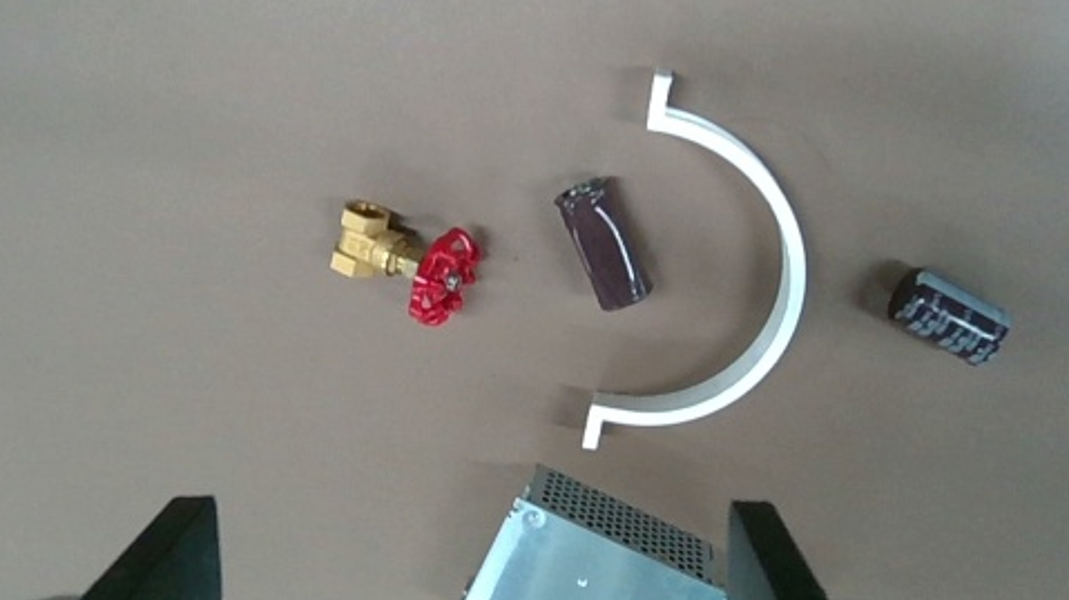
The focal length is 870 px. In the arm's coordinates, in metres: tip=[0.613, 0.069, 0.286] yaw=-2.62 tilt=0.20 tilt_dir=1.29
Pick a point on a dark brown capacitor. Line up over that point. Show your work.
Dark brown capacitor: pixel (588, 206)
Spot straight below the gripper: (585, 223)
Error right in the image ≈ 0.001 m
Error up in the image ≈ 0.008 m
Image right, in the arm's axes = (cos(yaw), sin(yaw)) = (cos(-2.62), sin(-2.62)) = (-0.867, -0.498)
Image up, in the arm's axes = (-sin(yaw), cos(yaw)) = (0.498, -0.867)
Move = error right · image right + error up · image up = 0.001 · (-0.867, -0.498) + 0.008 · (0.498, -0.867) = (0.003, -0.007) m
New position = tip + move = (0.613, 0.069) + (0.003, -0.007) = (0.616, 0.062) m
Distance to move = √(0.003² + (-0.007)²) = 0.008 m
Lined up already (within 0.02 m)? 0.008 < 0.02, so yes
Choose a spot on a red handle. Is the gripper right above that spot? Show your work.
Red handle: pixel (447, 266)
Spot straight below the gripper: (585, 223)
Error right in the image ≈ -0.066 m
Error up in the image ≈ -0.019 m
Image right, in the arm's axes = (cos(yaw), sin(yaw)) = (cos(-2.62), sin(-2.62)) = (-0.867, -0.498)
Image up, in the arm's axes = (-sin(yaw), cos(yaw)) = (0.498, -0.867)
Move = error right · image right + error up · image up = -0.066 · (-0.867, -0.498) + (-0.019) · (0.498, -0.867) = (0.048, 0.049) m
New position = tip + move = (0.613, 0.069) + (0.048, 0.049) = (0.661, 0.118) m
Distance to move = √(0.048² + 0.049²) = 0.069 m
Lined up (within 0.02 m)? 0.069 ≥ 0.02, so no
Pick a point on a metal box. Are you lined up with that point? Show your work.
Metal box: pixel (592, 592)
Spot straight below the gripper: (585, 223)
Error right in the image ≈ 0.003 m
Error up in the image ≈ -0.200 m
Image right, in the arm's axes = (cos(yaw), sin(yaw)) = (cos(-2.62), sin(-2.62)) = (-0.867, -0.498)
Image up, in the arm's axes = (-sin(yaw), cos(yaw)) = (0.498, -0.867)
Move = error right · image right + error up · image up = 0.003 · (-0.867, -0.498) + (-0.200) · (0.498, -0.867) = (-0.102, 0.172) m
New position = tip + move = (0.613, 0.069) + (-0.102, 0.172) = (0.511, 0.241) m
Distance to move = √((-0.102)² + 0.172²) = 0.200 m
Lined up (within 0.02 m)? 0.200 ≥ 0.02, so no
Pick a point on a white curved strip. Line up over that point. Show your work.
White curved strip: pixel (646, 411)
Spot straight below the gripper: (585, 223)
Error right in the image ≈ 0.031 m
Error up in the image ≈ -0.099 m
Image right, in the arm's axes = (cos(yaw), sin(yaw)) = (cos(-2.62), sin(-2.62)) = (-0.867, -0.498)
Image up, in the arm's axes = (-sin(yaw), cos(yaw)) = (0.498, -0.867)
Move = error right · image right + error up · image up = 0.031 · (-0.867, -0.498) + (-0.099) · (0.498, -0.867) = (-0.076, 0.070) m
New position = tip + move = (0.613, 0.069) + (-0.076, 0.070) = (0.537, 0.139) m
Distance to move = √((-0.076)² + 0.070²) = 0.103 m
Lined up already (within 0.02 m)? 0.103 ≥ 0.02, so no
